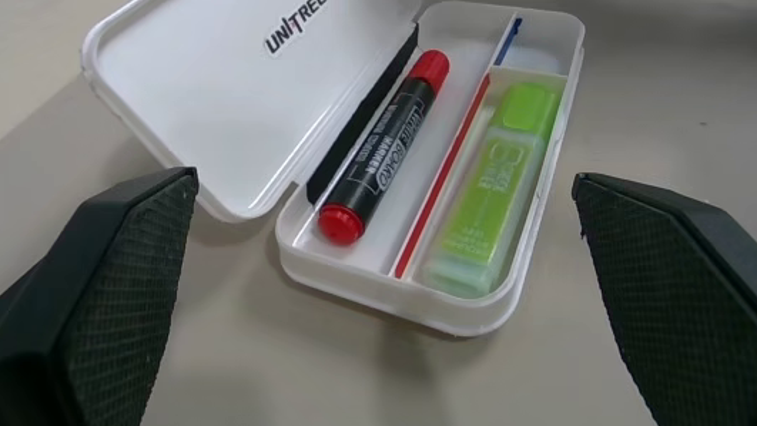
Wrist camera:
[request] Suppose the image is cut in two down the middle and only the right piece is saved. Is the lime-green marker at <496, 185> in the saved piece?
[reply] yes
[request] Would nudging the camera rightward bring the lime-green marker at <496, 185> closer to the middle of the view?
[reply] yes
